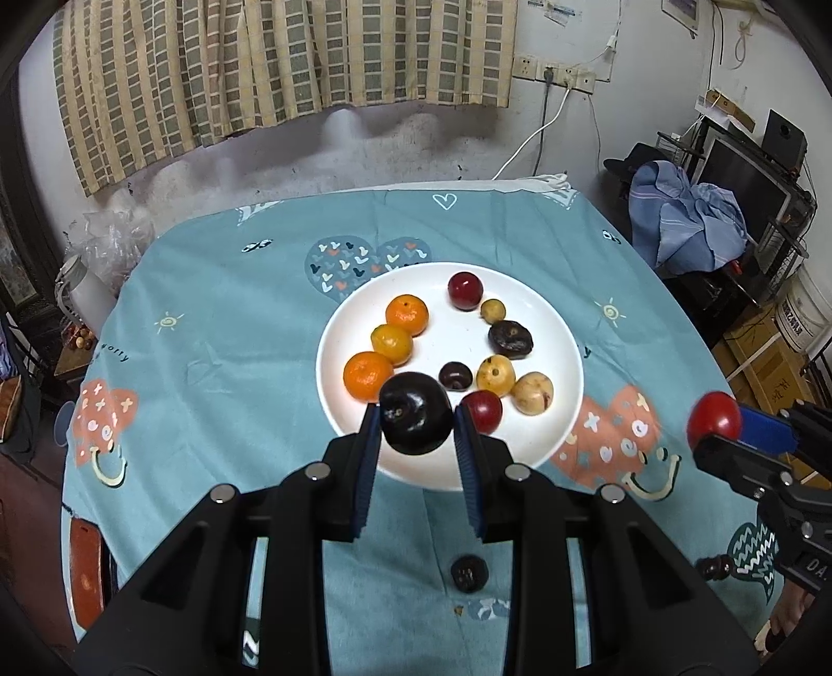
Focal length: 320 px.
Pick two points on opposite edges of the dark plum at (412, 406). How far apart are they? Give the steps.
Actual size ≈ 3.3 cm
Edges: (401, 373), (428, 453)
Size in pixels = √((428 − 401)² + (453 − 373)²) = 84 px
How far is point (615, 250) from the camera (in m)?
0.435
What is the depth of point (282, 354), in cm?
32.7
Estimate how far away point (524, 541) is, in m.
0.055
